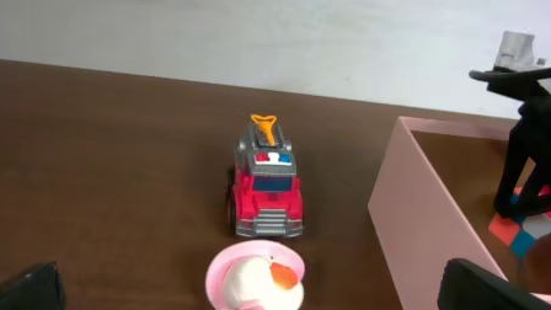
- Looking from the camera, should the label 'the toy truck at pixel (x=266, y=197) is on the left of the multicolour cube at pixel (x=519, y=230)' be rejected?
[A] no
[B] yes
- A
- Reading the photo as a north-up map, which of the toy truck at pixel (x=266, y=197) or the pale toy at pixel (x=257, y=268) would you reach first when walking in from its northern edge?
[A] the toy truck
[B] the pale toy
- A
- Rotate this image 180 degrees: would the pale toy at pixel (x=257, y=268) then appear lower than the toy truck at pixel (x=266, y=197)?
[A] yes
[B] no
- B
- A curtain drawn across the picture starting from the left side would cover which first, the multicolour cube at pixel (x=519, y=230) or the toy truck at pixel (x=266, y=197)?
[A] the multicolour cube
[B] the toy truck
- B
